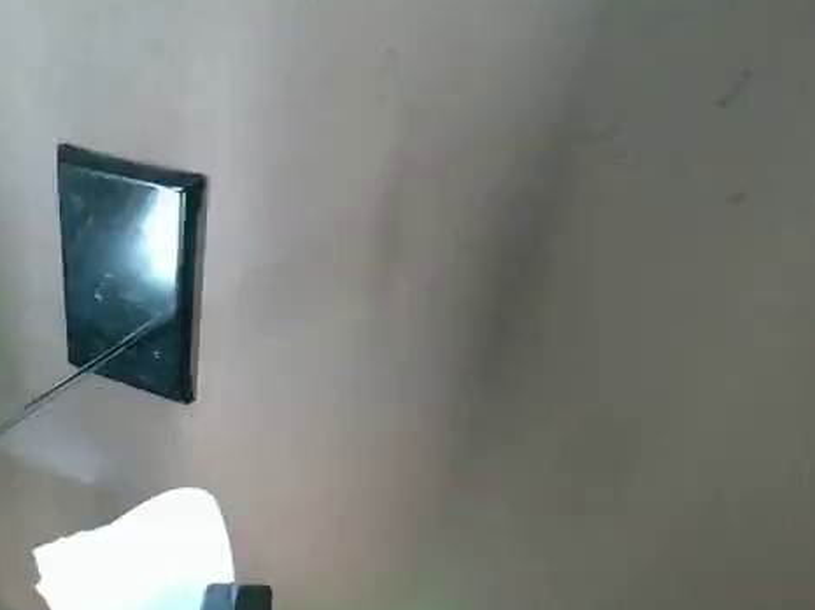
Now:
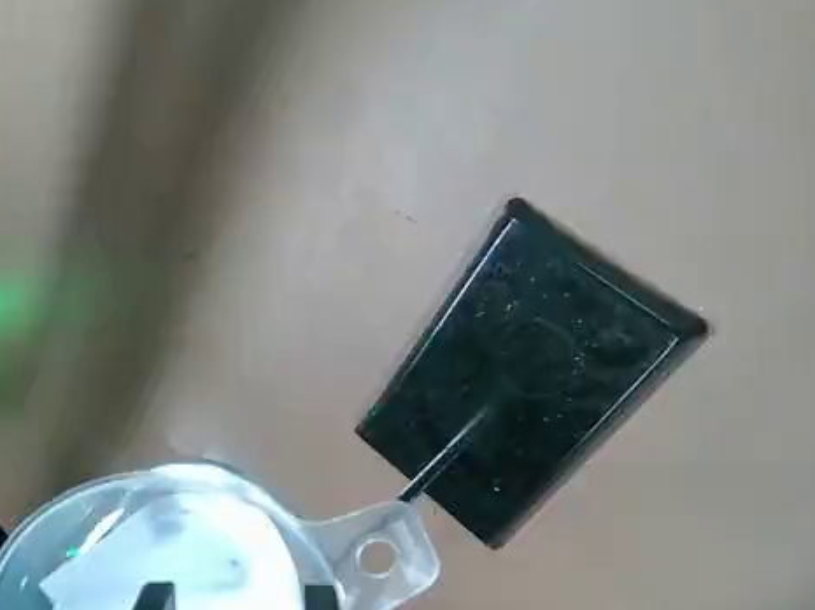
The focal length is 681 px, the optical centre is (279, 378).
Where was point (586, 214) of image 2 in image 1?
[105, 136]
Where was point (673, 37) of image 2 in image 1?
out of view
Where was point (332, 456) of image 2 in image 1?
[71, 391]
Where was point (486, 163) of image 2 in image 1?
[36, 129]
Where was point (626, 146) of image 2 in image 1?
[99, 79]
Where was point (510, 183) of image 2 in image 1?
[56, 136]
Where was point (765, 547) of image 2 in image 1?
[321, 315]
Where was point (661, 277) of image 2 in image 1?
[165, 158]
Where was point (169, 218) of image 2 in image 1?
out of view
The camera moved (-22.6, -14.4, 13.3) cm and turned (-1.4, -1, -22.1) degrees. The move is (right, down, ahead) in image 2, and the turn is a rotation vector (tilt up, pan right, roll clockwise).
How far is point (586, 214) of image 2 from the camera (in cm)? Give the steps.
Same point in image 1: (105, 136)
Lens distortion: small
With the camera's turn undone = (105, 136) rotated by (1.4, 1, 22.1) degrees = (223, 72)
Disparity in x = 223 − 586 = -363 px
Pixels from centre = 223 − 279 = -56 px
Depth = (focal length × move right − pixels from centre × move ahead) / disparity = (681 × (-22.6) − (-56) × 13.3) / (-363) = (-15390.6 − (-744.8)) / (-363) = -14645.8 / (-363) = 40.3 cm
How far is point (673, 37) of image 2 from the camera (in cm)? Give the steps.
Same point in image 1: out of view, so can't triangulate
Estimated depth ≈ 35.5 cm
